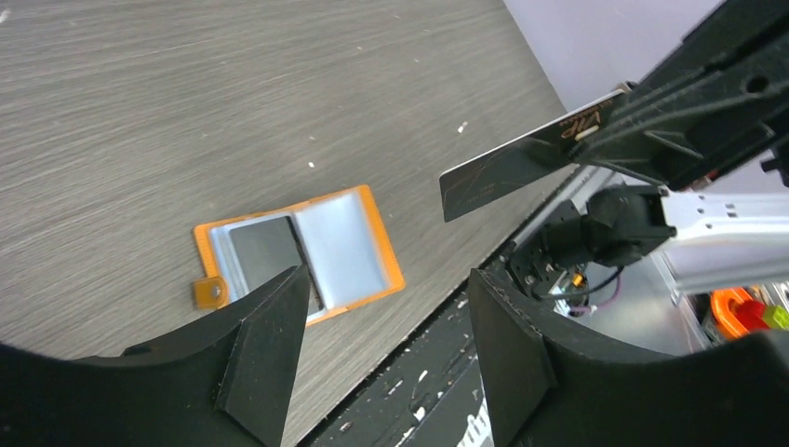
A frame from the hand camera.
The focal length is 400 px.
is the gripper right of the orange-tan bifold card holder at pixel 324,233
yes
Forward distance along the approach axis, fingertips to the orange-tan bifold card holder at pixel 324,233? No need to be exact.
0.14 m
